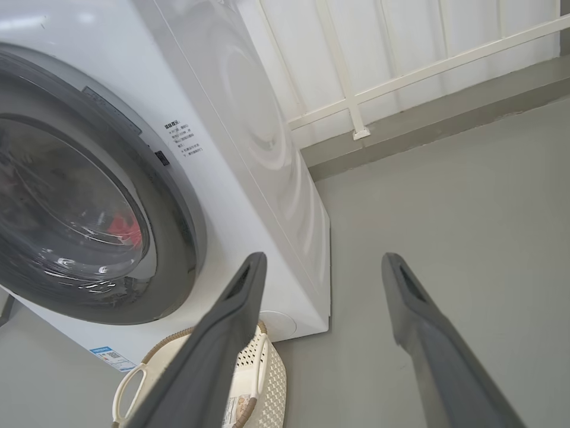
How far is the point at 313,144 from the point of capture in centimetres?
119.8

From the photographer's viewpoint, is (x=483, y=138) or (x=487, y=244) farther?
(x=483, y=138)

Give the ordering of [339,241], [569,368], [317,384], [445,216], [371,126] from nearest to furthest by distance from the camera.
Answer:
[569,368], [317,384], [445,216], [339,241], [371,126]

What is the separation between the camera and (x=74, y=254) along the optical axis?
55.7cm

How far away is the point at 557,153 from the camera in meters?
0.620

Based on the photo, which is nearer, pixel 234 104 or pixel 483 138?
pixel 234 104

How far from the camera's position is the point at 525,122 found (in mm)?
764

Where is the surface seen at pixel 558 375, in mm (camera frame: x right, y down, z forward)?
(360, 214, 340)

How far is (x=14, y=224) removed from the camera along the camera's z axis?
0.518m

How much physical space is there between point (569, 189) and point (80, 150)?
0.845 meters

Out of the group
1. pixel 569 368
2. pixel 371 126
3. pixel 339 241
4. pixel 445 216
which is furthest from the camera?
pixel 371 126

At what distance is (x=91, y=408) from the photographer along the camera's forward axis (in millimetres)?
743

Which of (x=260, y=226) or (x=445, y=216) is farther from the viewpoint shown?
(x=445, y=216)

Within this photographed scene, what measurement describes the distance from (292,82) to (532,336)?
990 mm

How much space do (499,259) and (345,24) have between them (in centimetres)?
84.6

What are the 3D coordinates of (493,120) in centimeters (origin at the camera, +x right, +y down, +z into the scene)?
(65.8, -29.6, 85.2)

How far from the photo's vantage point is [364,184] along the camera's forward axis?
3.010 ft

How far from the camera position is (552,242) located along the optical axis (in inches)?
18.70

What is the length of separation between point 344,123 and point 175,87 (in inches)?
35.05

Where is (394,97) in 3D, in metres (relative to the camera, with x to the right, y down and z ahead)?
(0.414, -0.444, 1.068)

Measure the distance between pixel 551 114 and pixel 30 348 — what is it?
6.272 ft

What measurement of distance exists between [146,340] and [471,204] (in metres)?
0.779

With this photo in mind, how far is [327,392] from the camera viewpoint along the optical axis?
0.485 metres
